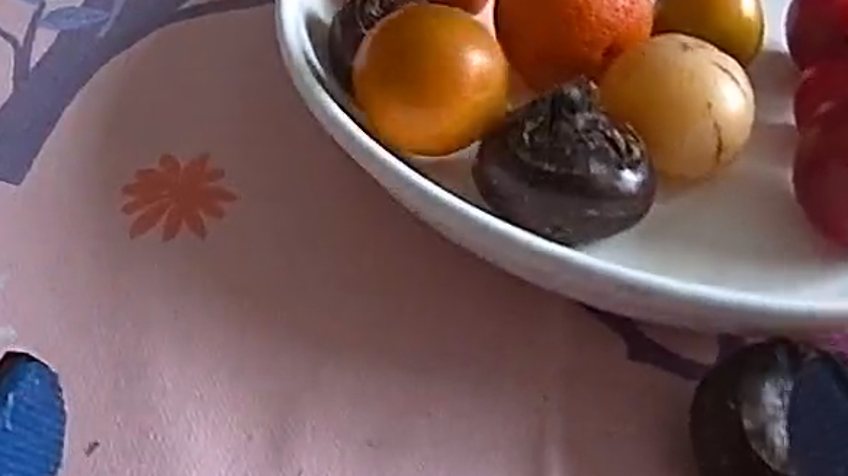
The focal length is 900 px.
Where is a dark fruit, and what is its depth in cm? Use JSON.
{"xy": [561, 171], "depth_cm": 20.3}
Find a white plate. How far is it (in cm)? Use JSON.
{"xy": [722, 257], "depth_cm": 21.4}
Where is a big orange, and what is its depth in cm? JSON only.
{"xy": [568, 7], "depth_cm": 24.4}
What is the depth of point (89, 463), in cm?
17.2
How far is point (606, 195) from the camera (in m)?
0.20
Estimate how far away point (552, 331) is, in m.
0.21
